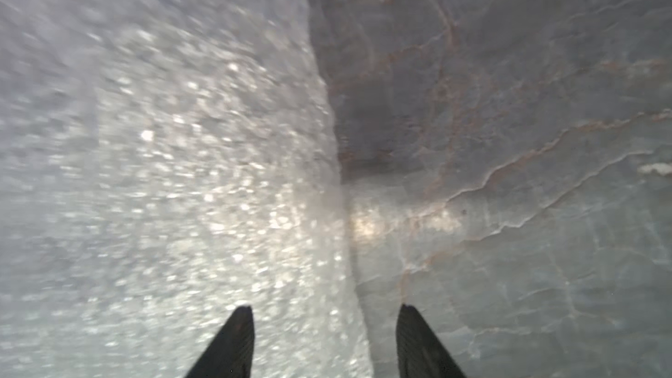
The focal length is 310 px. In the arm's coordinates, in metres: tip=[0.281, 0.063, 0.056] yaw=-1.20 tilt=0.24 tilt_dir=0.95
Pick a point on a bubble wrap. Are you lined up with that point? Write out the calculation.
Bubble wrap: pixel (109, 194)
Spot straight below the gripper: (338, 244)
Gap right in the image ≈ -0.110 m
Gap up in the image ≈ 0.016 m
Image right, in the arm's axes = (cos(yaw), sin(yaw)) = (cos(-1.20), sin(-1.20)) = (0.362, -0.932)
Image up, in the arm's axes = (-sin(yaw), cos(yaw)) = (0.932, 0.362)
Move = gap right × image right + gap up × image up = -0.110 × (0.362, -0.932) + 0.016 × (0.932, 0.362) = (-0.025, 0.108) m
Goal = tip + move = (0.281, 0.063) + (-0.025, 0.108) = (0.256, 0.171) m
Distance to move = √((-0.025)² + 0.108²) = 0.111 m
Lined up (within 0.02 m)? 0.111 ≥ 0.02, so no
